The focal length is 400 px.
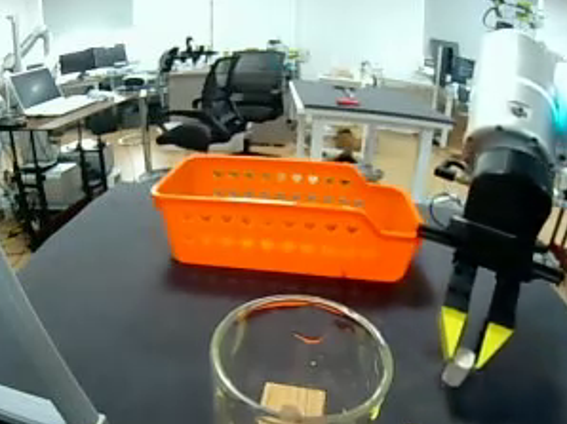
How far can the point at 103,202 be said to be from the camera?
1.993 ft

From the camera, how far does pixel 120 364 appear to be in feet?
0.972

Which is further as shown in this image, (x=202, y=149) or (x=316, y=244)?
(x=202, y=149)

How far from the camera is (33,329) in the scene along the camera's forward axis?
19.0cm

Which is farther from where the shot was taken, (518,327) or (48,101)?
(48,101)

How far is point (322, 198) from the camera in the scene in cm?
53.7

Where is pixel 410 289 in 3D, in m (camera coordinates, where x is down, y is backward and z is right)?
(0.082, -0.428, 0.141)

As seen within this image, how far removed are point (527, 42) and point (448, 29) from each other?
17.003ft

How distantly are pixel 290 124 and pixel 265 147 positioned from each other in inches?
13.52

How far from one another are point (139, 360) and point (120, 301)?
0.300 ft

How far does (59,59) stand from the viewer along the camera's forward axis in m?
4.938

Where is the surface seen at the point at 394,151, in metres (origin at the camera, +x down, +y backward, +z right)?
(-0.658, -4.085, 1.155)

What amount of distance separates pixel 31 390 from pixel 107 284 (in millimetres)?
159

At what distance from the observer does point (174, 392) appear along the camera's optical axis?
276 mm

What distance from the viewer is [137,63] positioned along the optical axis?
16.890 feet

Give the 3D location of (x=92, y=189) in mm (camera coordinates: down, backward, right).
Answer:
(-190, -2485, -1260)

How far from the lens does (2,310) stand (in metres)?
0.174

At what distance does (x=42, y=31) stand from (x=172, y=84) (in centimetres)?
135.2

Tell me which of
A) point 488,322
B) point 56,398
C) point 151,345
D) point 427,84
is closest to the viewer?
point 56,398

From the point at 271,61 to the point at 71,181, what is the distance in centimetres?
180.5

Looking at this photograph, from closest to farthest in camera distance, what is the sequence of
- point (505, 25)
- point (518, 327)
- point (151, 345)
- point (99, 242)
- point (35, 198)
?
1. point (151, 345)
2. point (518, 327)
3. point (99, 242)
4. point (505, 25)
5. point (35, 198)

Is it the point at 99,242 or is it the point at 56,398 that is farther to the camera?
the point at 99,242

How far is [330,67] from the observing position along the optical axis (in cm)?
492.9
